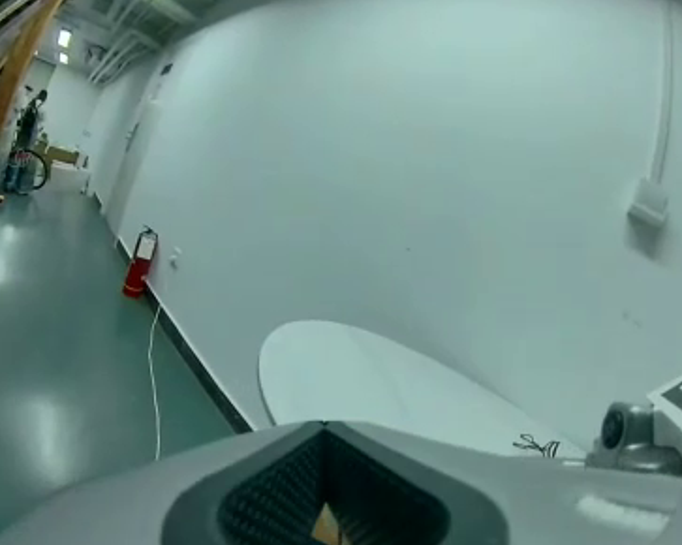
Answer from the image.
The camera's distance to pixel (416, 74) is greater than its distance to the black eyelash curler at (538, 444) by 43.0 cm.
From the lens, pixel (128, 149) is about 235.7 cm away.
Pixel (179, 393) appears at a camera distance of 106.4 cm.
